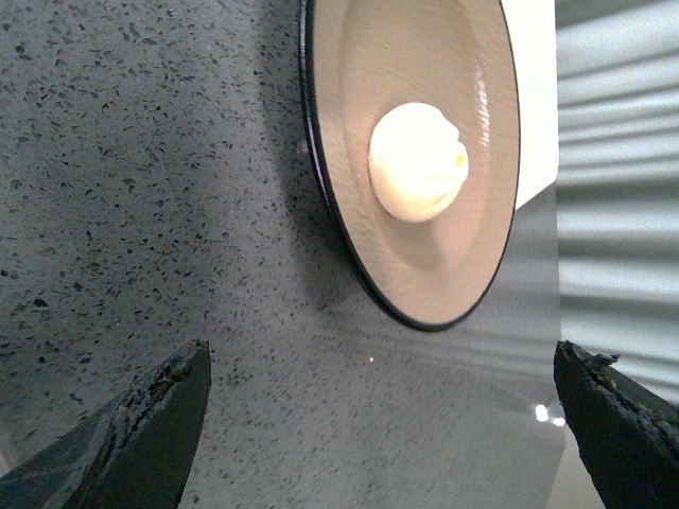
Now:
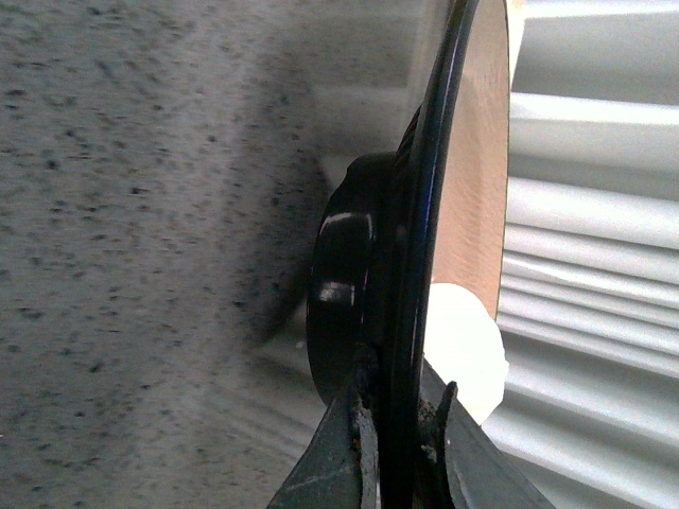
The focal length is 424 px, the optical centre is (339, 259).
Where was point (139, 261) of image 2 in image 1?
[270, 116]
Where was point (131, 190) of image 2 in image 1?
[254, 72]
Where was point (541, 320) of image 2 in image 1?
[658, 156]
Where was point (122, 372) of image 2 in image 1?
[280, 185]
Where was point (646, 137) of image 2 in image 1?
out of view
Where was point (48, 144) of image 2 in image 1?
[210, 50]
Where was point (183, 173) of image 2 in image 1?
[278, 59]
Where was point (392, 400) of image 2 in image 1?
on the gripper
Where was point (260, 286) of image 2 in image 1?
hidden
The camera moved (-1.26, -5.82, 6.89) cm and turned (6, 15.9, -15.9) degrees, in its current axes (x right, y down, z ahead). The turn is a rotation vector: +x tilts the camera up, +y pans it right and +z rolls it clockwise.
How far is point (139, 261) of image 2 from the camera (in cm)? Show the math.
In image 1: (270, 116)
Lens distortion: small
Corrected for the turn = (270, 116) rotated by (-6, -15.9, 15.9) degrees = (185, 125)
Disparity in y = 125 − 261 = -136 px
Pixels from centre = 125 − 259 = -134 px
Depth = (focal length × move down − pixels from centre × move ahead) ÷ disparity = (424 × (-5.82) − (-134) × 6.89) ÷ (-136) = (-2467.68 − (-923.26)) ÷ (-136) = -1544.42 ÷ (-136) = 11.4 cm
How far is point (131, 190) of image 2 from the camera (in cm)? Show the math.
In image 1: (254, 72)
Lens distortion: small
Corrected for the turn = (254, 72) rotated by (-6, -15.9, 15.9) degrees = (183, 77)
Disparity in y = 77 − 190 = -113 px
Pixels from centre = 77 − 259 = -182 px
Depth = (focal length × move down − pixels from centre × move ahead) ÷ disparity = (424 × (-5.82) − (-182) × 6.89) ÷ (-113) = (-2467.68 − (-1253.98)) ÷ (-113) = -1213.7 ÷ (-113) = 10.7 cm
